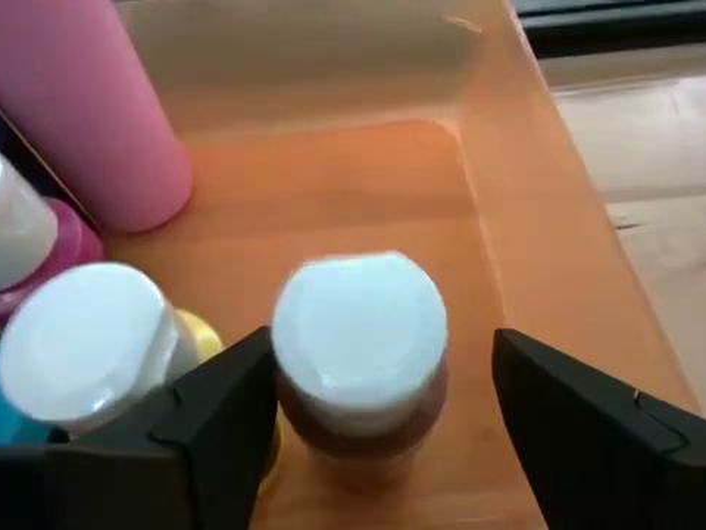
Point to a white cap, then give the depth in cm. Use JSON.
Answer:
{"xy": [359, 331], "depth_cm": 7.3}

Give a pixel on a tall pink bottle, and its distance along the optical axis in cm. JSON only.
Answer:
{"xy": [75, 102], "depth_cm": 15.2}

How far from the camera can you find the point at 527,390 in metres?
0.09

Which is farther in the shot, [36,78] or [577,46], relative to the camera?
[577,46]

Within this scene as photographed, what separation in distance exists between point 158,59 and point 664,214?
0.22m

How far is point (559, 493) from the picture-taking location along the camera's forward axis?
7.7 cm

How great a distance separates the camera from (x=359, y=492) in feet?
0.50

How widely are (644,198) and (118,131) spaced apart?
0.703ft

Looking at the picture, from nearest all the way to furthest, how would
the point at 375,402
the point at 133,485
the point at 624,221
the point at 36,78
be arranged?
the point at 133,485 < the point at 375,402 < the point at 36,78 < the point at 624,221

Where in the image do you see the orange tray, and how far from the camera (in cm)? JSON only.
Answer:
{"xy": [515, 192], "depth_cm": 21.1}

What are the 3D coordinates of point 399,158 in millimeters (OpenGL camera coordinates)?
(21, 50, -223)

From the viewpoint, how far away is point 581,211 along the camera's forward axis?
20.4 centimetres

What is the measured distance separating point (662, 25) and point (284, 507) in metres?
0.29

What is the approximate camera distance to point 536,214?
0.20 metres

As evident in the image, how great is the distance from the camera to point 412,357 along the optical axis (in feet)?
0.23

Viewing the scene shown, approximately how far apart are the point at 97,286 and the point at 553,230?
17.7cm

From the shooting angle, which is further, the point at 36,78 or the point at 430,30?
the point at 430,30

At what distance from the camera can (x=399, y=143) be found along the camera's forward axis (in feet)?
0.75

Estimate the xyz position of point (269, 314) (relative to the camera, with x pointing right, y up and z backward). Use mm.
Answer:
(-33, -19, -185)

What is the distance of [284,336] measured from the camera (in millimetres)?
73
